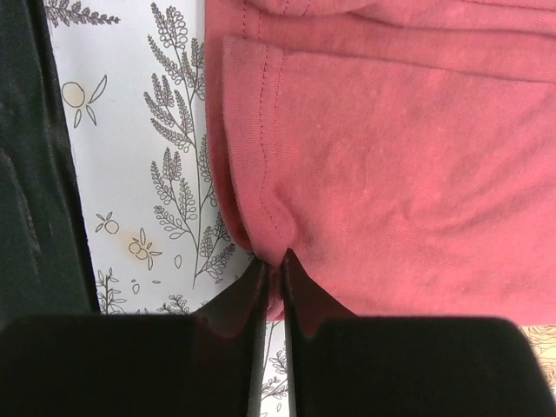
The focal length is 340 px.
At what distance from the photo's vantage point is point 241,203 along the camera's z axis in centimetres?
13.1

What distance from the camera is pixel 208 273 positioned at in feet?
0.50

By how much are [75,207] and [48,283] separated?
0.128ft

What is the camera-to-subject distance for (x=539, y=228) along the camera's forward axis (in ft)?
0.50

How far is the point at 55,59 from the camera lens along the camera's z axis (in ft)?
0.38

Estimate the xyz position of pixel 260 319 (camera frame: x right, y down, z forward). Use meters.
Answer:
(-0.006, 0.035, 0.111)

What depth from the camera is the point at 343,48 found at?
0.12 meters

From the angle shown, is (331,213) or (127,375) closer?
(127,375)

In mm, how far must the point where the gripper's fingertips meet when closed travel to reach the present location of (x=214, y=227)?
29

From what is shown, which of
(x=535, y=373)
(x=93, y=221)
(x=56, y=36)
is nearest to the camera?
(x=535, y=373)

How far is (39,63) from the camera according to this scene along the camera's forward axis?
0.12 metres

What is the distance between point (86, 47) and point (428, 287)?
0.562 ft

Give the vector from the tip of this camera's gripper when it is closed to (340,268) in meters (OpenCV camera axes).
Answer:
(0.029, 0.006, 0.002)

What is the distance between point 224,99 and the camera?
120 mm

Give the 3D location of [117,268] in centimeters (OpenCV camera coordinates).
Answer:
(-6.9, 2.4, 14.6)

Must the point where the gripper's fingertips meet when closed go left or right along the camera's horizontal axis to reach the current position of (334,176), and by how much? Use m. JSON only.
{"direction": "right", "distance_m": 0.024}

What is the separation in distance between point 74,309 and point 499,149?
7.68 inches

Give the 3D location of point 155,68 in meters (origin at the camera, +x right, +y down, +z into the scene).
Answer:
(-0.043, -0.051, 0.120)

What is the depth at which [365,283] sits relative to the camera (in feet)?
0.51

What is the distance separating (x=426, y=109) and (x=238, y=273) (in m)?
0.10

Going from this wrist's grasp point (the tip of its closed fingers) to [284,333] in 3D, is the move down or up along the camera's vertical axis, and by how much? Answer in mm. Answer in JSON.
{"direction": "down", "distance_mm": 40}

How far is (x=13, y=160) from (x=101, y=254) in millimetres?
48

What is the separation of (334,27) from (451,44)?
0.04 m

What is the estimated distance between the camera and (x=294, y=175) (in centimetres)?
13.6

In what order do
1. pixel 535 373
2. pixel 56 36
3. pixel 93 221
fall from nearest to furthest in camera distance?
pixel 535 373 < pixel 56 36 < pixel 93 221

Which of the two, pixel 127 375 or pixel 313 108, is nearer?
pixel 127 375
